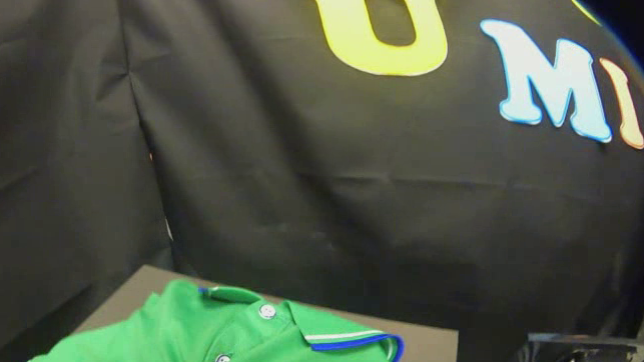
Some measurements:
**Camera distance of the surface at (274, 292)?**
approximately 92.9 cm

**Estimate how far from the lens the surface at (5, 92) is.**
approximately 41.6 cm

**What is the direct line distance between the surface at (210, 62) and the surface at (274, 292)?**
approximately 76.2 cm

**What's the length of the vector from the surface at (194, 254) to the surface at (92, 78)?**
approximately 65.6 cm

